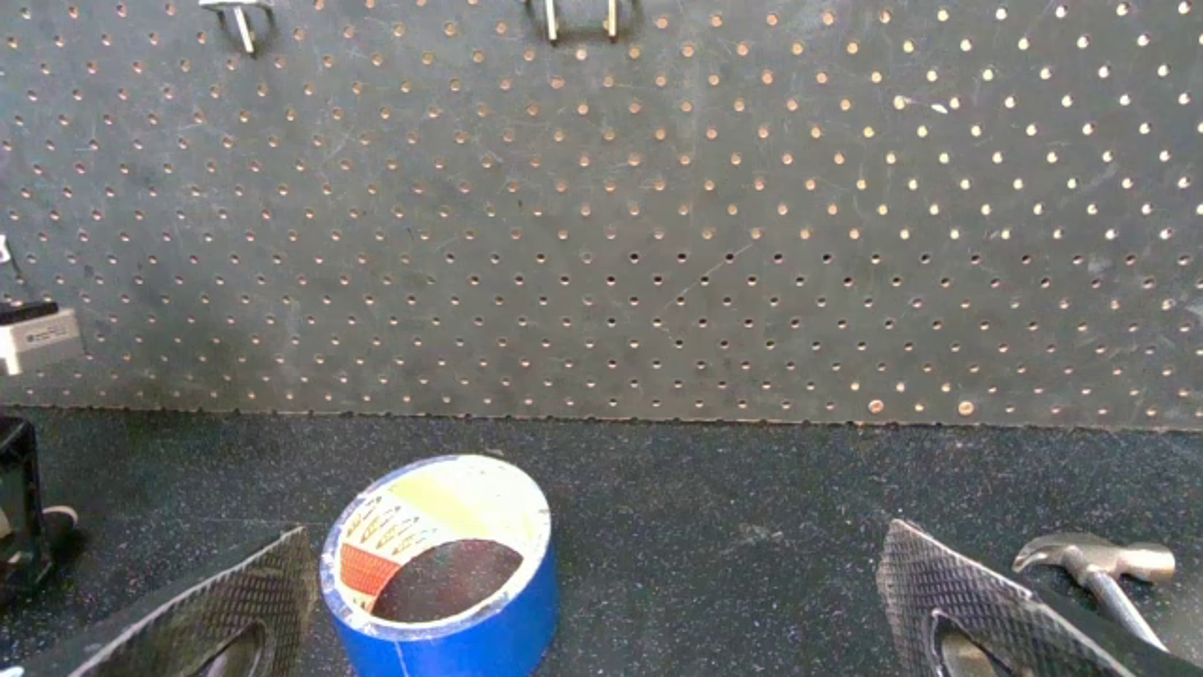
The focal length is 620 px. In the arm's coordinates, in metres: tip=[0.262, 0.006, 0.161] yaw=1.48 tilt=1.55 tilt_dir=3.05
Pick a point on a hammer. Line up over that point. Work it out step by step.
Hammer: at (1096, 561)
Where the gripper would land: below the image
Gap right in the image: about 0.207 m
Gap up in the image: about 0.113 m
Image right, in the arm's axes = (cos(yaw), sin(yaw)) = (cos(1.48), sin(1.48)) = (0.091, 0.996)
Image up, in the arm's axes = (-sin(yaw), cos(yaw)) = (-0.996, 0.091)
Move = gap right * image right + gap up * image up = 0.207 * (0.091, 0.996) + 0.113 * (-0.996, 0.091) = (-0.094, 0.216) m
New position = tip + move = (0.262, 0.006) + (-0.094, 0.216) = (0.168, 0.222) m
Distance to move = sqrt((-0.094)^2 + 0.216^2) = 0.236 m
Lined up before moving (within 0.02 m)? 0.236 >= 0.02, so no
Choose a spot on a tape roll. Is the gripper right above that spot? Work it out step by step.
Tape roll: at (437, 553)
Where the gripper would land: below the image
Gap right in the image: about -0.084 m
Gap up in the image: about 0.134 m
Image right, in the arm's axes = (cos(yaw), sin(yaw)) = (cos(1.48), sin(1.48)) = (0.091, 0.996)
Image up, in the arm's axes = (-sin(yaw), cos(yaw)) = (-0.996, 0.091)
Move = gap right * image right + gap up * image up = -0.084 * (0.091, 0.996) + 0.134 * (-0.996, 0.091) = (-0.141, -0.071) m
New position = tip + move = (0.262, 0.006) + (-0.141, -0.071) = (0.121, -0.065) m
Distance to move = sqrt((-0.141)^2 + (-0.071)^2) = 0.158 m
Lined up (within 0.02 m)? 0.158 >= 0.02, so no
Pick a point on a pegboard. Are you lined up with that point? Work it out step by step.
Pegboard: at (809, 209)
Where the gripper would land: below the image
Gap right in the image: about 0.102 m
Gap up in the image: about 0.236 m
Image right, in the arm's axes = (cos(yaw), sin(yaw)) = (cos(1.48), sin(1.48)) = (0.091, 0.996)
Image up, in the arm's axes = (-sin(yaw), cos(yaw)) = (-0.996, 0.091)
Move = gap right * image right + gap up * image up = 0.102 * (0.091, 0.996) + 0.236 * (-0.996, 0.091) = (-0.226, 0.123) m
New position = tip + move = (0.262, 0.006) + (-0.226, 0.123) = (0.036, 0.129) m
Distance to move = sqrt((-0.226)^2 + 0.123^2) = 0.257 m
Lined up (within 0.02 m)? 0.257 >= 0.02, so no
